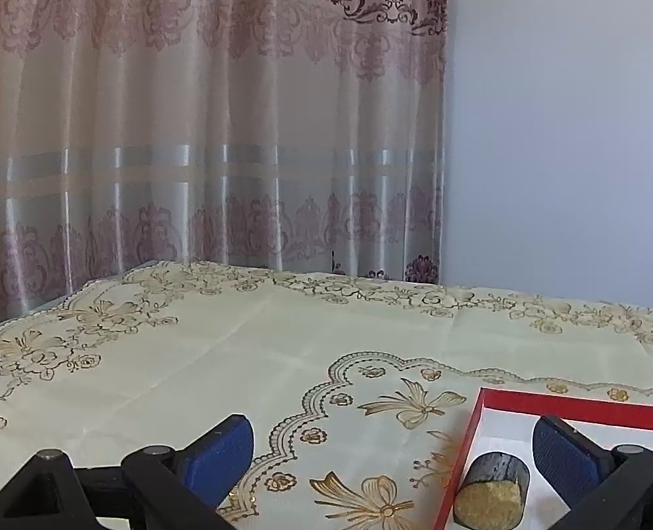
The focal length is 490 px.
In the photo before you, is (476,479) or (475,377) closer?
(476,479)

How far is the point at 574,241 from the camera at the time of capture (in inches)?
42.43

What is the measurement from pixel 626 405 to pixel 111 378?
388mm

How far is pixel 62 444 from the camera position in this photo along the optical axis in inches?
11.06

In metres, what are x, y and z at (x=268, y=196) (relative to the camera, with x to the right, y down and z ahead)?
(-0.119, -0.138, 0.978)

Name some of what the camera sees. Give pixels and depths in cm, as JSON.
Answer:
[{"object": "cream tablecloth", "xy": [169, 353], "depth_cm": 42.5}, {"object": "pale wall", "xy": [628, 98], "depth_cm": 91.6}, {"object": "patterned curtain", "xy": [137, 98], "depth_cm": 80.0}]

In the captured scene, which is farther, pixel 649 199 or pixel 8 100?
pixel 649 199

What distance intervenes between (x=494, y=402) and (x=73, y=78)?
0.74 meters

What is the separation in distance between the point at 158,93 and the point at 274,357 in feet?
1.98

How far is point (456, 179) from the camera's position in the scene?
128.2 cm

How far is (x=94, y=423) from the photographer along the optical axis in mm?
309

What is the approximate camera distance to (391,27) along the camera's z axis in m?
1.12

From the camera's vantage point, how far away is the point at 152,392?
356 mm

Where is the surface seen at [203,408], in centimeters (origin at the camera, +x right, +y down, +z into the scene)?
(-9.1, 10.1, 33.6)

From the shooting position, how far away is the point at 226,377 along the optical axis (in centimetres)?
38.4

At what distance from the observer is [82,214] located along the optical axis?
0.75m

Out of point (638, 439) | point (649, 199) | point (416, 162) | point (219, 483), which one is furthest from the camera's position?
point (416, 162)

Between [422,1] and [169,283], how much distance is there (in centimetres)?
105.1
